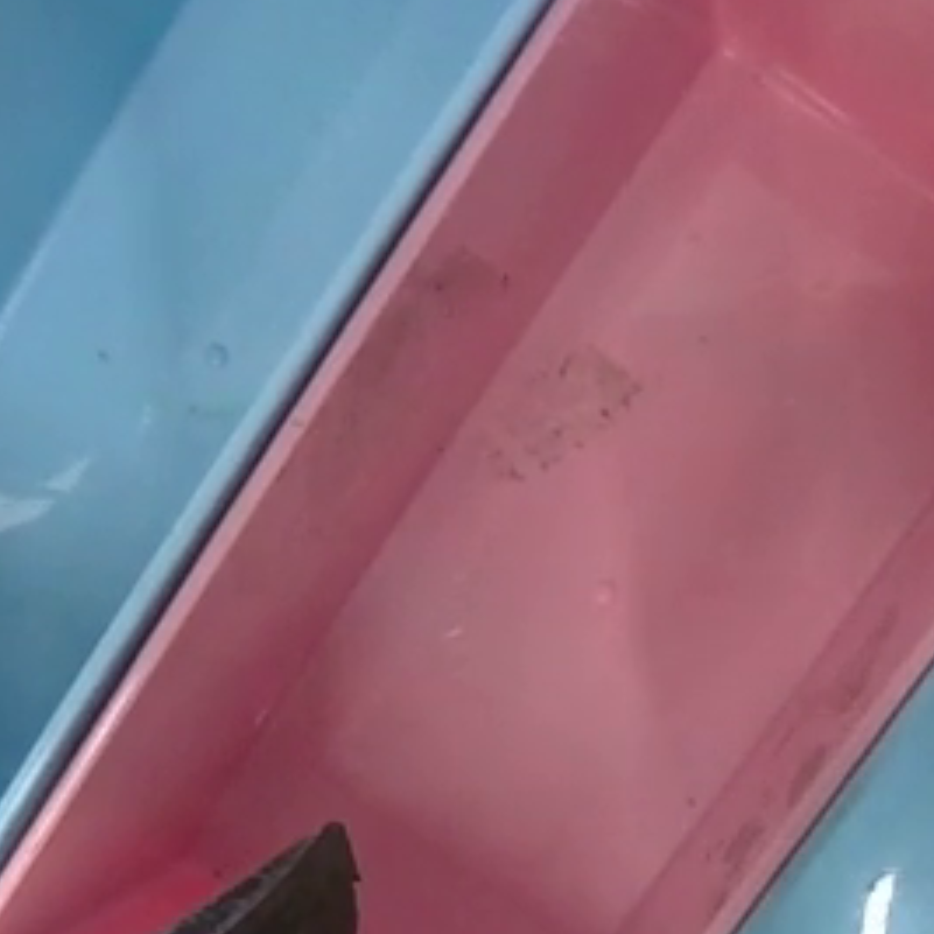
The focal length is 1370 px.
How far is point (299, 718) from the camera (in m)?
0.23
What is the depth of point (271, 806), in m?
0.23
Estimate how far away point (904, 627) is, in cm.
16.5
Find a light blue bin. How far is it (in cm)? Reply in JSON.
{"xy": [64, 131], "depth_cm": 20.5}
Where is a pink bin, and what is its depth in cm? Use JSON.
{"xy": [795, 267], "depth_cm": 21.6}
